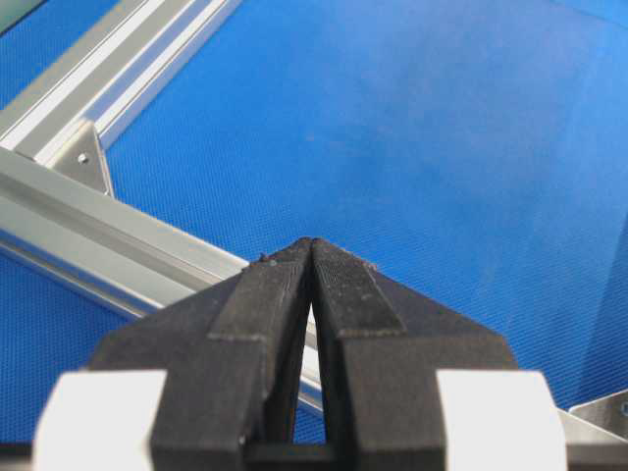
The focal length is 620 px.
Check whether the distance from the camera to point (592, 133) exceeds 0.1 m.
Yes
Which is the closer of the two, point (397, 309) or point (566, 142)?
point (397, 309)
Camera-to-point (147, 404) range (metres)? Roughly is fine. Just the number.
0.06
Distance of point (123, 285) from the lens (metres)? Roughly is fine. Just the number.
0.21
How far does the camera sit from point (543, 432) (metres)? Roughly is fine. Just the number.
0.06
